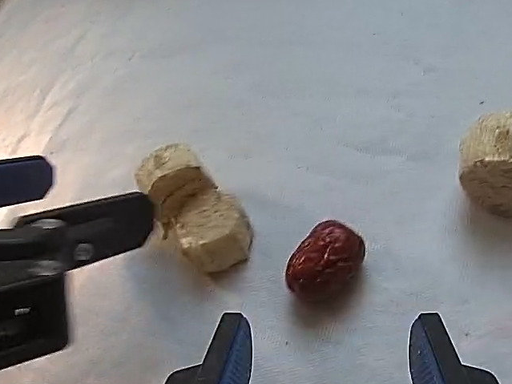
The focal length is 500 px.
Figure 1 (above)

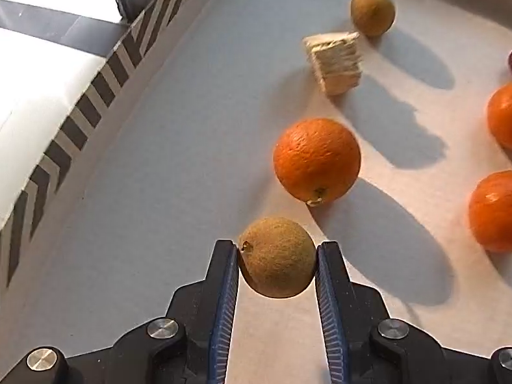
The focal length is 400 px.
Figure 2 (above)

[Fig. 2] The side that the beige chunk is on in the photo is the right.
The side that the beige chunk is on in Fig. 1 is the right.
